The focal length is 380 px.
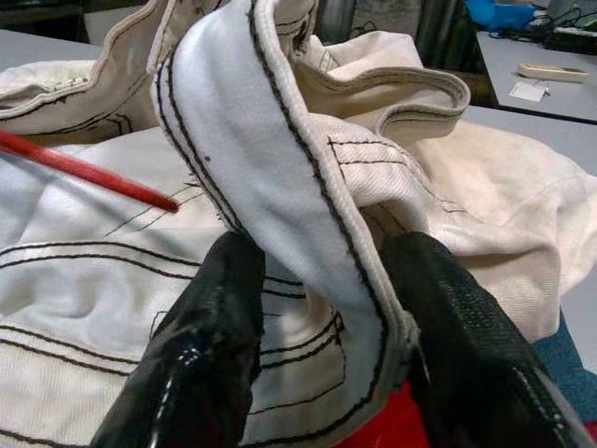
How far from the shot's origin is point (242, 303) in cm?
6.5

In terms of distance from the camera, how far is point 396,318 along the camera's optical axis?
0.218 feet

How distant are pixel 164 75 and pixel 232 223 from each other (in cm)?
3.4

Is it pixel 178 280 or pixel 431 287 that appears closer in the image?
pixel 431 287

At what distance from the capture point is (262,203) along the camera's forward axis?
7.1cm

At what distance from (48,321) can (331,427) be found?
8.5cm

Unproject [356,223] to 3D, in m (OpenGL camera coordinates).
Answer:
(0.010, -0.001, -0.064)

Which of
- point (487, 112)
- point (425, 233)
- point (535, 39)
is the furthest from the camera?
point (535, 39)

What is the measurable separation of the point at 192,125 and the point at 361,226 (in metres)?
0.039

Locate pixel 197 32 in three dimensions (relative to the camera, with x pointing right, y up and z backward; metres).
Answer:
(-0.020, 0.037, -0.074)

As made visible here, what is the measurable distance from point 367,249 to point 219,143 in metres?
0.034

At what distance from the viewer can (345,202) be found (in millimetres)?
64

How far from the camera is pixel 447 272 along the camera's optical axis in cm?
6.9

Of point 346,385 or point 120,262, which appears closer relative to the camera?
point 346,385

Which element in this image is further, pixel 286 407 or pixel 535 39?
pixel 535 39

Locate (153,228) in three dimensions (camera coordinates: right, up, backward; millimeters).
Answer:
(-48, -3, -126)

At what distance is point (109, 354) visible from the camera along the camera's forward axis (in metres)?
0.104

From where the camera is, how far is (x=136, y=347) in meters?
0.105

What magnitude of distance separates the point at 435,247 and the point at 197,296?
48mm

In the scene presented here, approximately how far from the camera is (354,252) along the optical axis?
0.065 meters

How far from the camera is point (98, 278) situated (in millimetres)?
116

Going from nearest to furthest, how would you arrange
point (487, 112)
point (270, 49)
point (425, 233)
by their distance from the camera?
point (270, 49) < point (425, 233) < point (487, 112)

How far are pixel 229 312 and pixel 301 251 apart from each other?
0.055ft
